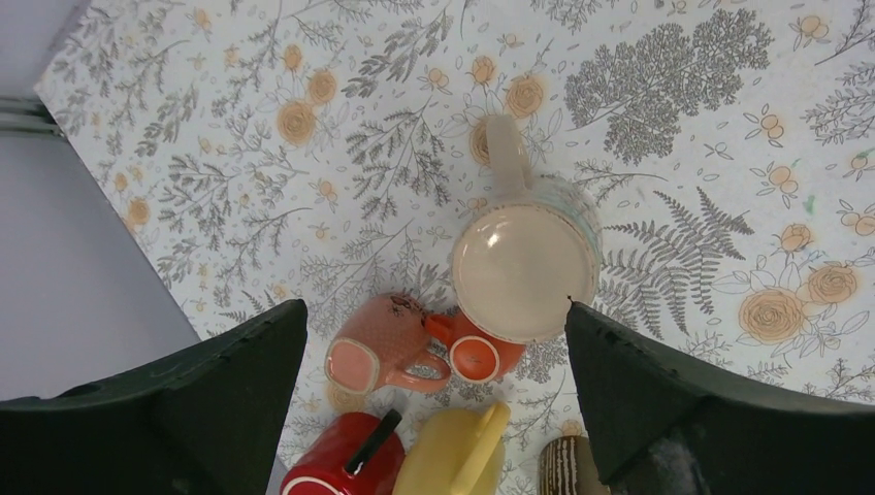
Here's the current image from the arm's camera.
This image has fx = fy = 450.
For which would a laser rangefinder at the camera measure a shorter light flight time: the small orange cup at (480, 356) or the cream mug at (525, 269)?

the cream mug

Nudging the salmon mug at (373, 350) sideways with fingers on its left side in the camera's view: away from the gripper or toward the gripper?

toward the gripper

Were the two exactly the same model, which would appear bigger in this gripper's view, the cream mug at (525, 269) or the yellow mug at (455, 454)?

the cream mug

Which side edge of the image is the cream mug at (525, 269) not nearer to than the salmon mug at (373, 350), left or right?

left

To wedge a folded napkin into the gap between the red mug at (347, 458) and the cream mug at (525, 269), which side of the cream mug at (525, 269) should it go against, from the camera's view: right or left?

left

